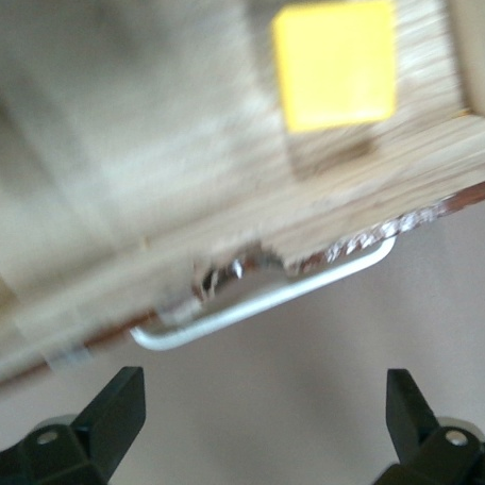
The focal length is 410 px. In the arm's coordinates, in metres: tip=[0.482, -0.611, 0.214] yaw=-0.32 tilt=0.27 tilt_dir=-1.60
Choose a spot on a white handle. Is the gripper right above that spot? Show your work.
White handle: at (267, 298)
Going straight down, the gripper lands at: (262, 287)
Offset right in the image ~ 0.003 m
Offset up in the image ~ -0.008 m
Image right, in the arm's axes = (cos(yaw), sin(yaw)) = (cos(-0.32), sin(-0.32)) = (0.949, -0.315)
Image up, in the arm's axes = (-sin(yaw), cos(yaw)) = (0.315, 0.949)
Move = offset right * image right + offset up * image up = 0.003 * (0.949, -0.315) + (-0.008) * (0.315, 0.949) = (0.000, -0.009) m
New position = tip + move = (0.482, -0.611) + (0.000, -0.009) = (0.482, -0.620) m
Distance to move = sqrt(0.000**2 + (-0.009)**2) = 0.009 m
Lined up (within 0.02 m)? 0.009 < 0.02, so yes
